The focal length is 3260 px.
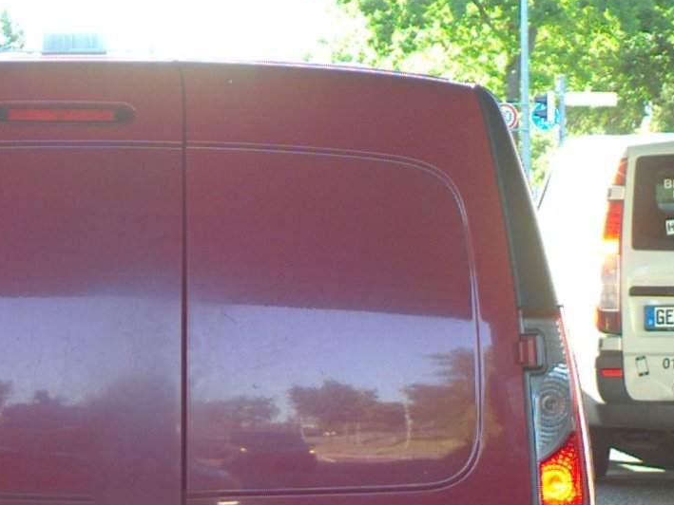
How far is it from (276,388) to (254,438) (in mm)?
84

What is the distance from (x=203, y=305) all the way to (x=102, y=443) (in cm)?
27

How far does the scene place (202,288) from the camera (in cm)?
512

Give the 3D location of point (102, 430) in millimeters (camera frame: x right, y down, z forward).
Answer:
(-366, 277, 5070)

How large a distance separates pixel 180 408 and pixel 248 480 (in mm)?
156

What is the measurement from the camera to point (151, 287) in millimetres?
5079

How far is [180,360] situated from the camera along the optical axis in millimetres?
5080

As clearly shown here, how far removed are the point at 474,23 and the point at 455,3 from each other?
192 cm

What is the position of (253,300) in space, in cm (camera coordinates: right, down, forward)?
(-13, 7, 510)

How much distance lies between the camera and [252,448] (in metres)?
5.07

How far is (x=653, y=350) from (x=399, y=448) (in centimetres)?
1141

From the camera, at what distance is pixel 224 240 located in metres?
5.09

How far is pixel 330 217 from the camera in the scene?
16.9 ft

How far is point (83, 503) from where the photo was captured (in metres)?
5.09

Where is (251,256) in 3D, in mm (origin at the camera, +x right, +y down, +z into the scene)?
(-134, 7, 5113)

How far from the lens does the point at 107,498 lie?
16.6ft

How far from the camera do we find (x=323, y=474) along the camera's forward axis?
5100 mm

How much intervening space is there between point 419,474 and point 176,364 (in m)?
0.42
